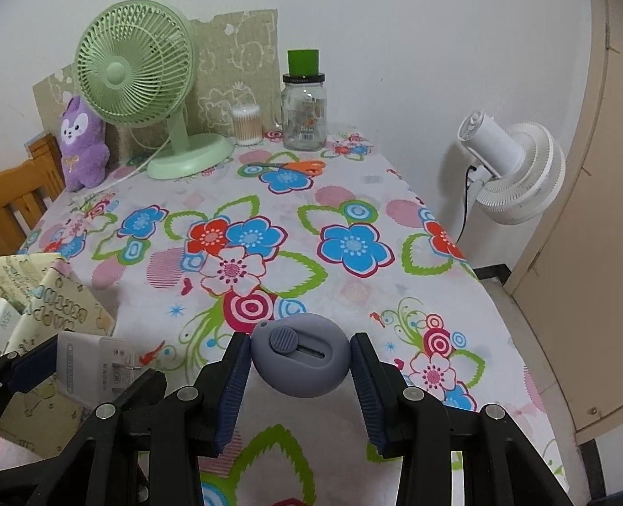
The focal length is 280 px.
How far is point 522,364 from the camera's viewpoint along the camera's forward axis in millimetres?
189

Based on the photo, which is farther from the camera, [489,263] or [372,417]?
[489,263]

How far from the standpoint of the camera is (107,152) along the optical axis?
44.2cm

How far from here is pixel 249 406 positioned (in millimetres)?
177

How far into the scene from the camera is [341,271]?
0.27 meters

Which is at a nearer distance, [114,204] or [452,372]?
[452,372]

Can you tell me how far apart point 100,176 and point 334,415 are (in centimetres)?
59.8

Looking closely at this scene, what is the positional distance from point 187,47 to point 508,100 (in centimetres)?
81.1

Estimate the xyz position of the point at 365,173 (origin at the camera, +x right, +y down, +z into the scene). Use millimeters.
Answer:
(84, -124, 421)

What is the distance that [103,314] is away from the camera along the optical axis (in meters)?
0.20

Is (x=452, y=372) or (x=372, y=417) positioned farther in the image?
(x=452, y=372)

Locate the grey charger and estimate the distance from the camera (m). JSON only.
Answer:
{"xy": [88, 368], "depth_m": 0.094}

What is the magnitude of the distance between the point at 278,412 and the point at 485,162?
65.1cm

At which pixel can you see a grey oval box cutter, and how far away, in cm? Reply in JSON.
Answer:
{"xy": [300, 356], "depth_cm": 11.1}

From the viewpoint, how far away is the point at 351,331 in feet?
0.73

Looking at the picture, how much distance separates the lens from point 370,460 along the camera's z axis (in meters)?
0.15

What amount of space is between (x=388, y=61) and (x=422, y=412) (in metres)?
0.66

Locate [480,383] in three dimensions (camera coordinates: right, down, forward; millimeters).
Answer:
(140, 104, 182)

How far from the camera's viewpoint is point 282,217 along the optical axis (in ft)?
1.10
